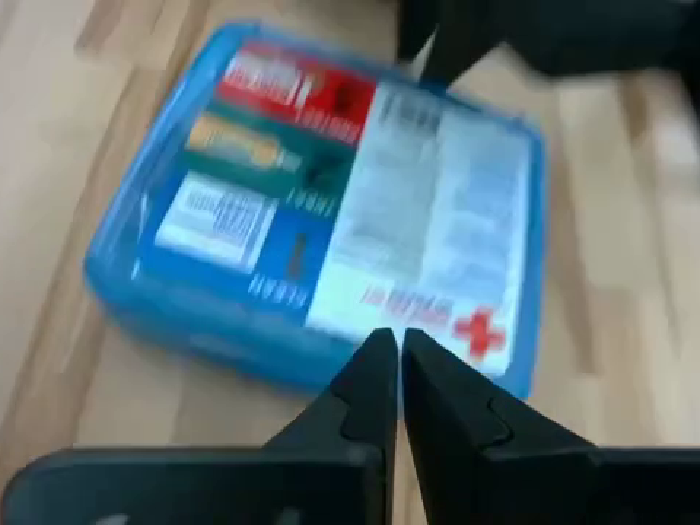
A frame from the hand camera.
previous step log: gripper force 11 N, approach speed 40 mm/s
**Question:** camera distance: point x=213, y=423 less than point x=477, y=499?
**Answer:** no

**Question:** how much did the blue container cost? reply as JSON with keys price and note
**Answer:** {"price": null, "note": "can't tell from the photo"}

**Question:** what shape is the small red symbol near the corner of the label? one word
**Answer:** cross

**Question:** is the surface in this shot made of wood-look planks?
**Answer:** yes, light wood-look planks

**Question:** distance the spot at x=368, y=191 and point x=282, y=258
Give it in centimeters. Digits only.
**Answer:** 4.4

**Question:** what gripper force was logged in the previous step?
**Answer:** 11 N

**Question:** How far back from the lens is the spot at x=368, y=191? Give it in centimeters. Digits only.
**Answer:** 18.4

